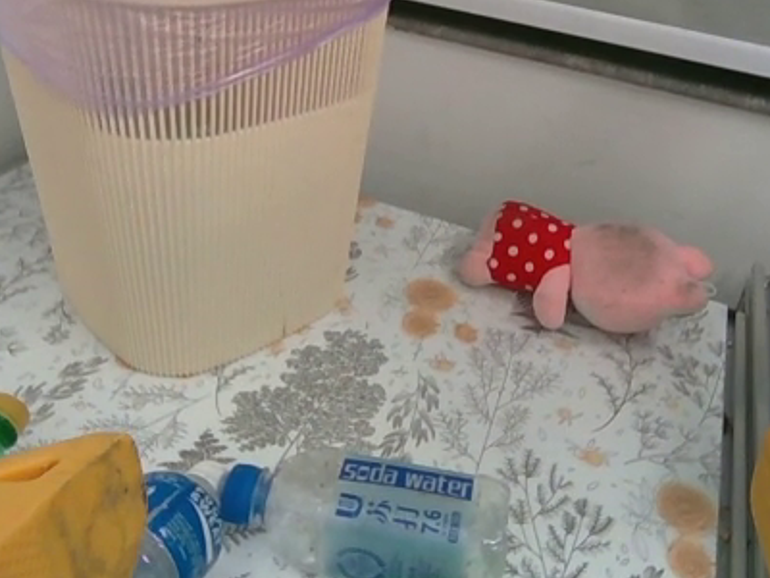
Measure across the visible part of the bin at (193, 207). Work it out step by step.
True size ≈ 23.4 cm
Edge pixels: (15, 97), (362, 156)
Apparent size = √((362 - 15)² + (156 - 97)²) = 352 px
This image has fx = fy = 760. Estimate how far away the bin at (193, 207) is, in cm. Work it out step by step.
Depth = focal length · true size / apparent size = 760 · 23.4 / 352 = 50.5 cm
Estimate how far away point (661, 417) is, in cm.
56.7
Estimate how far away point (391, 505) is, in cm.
40.6
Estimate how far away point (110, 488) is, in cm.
8.7
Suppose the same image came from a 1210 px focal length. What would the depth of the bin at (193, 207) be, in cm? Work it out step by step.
Depth = focal length · true size / apparent size = 1210 · 23.4 / 352 = 80.4 cm
